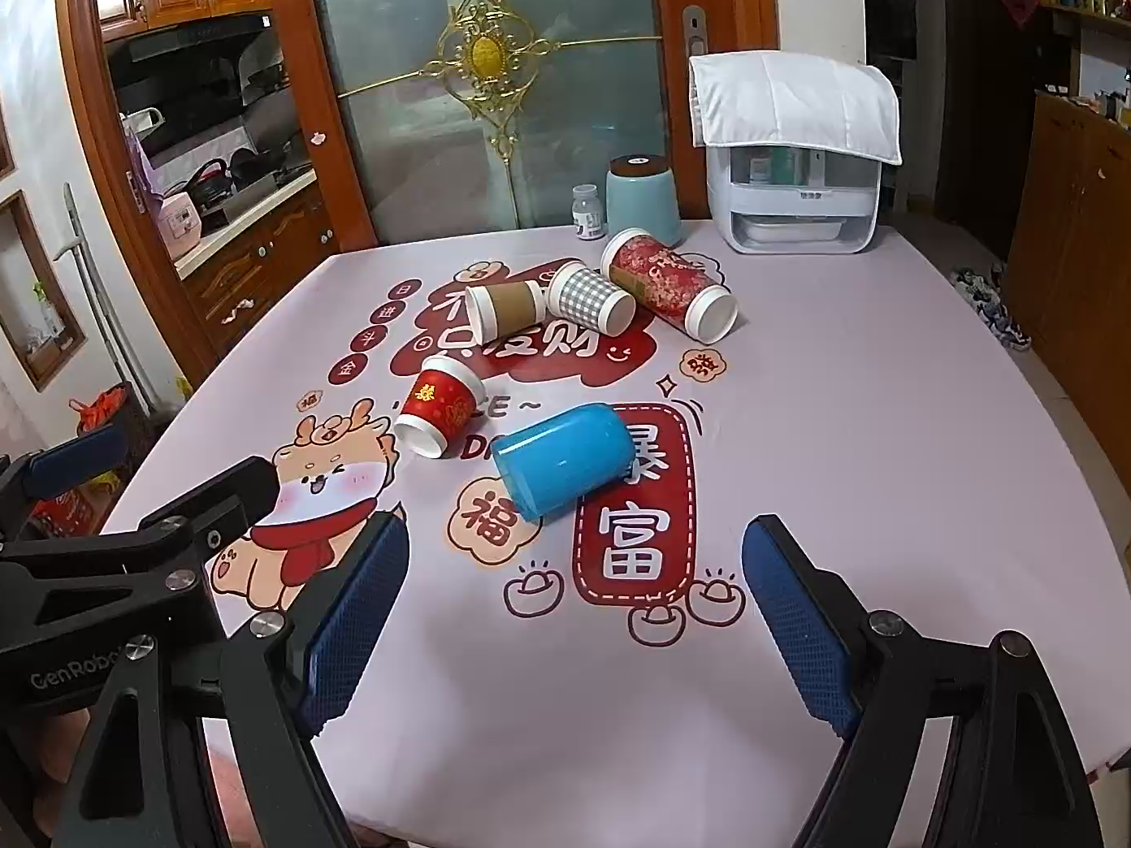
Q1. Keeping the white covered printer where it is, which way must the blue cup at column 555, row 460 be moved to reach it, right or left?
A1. Right

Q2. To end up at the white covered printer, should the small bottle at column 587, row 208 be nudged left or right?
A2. Right

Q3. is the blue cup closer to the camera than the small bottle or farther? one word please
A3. Closer

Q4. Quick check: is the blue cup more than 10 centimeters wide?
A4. Nope

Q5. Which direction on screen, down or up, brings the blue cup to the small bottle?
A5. Up

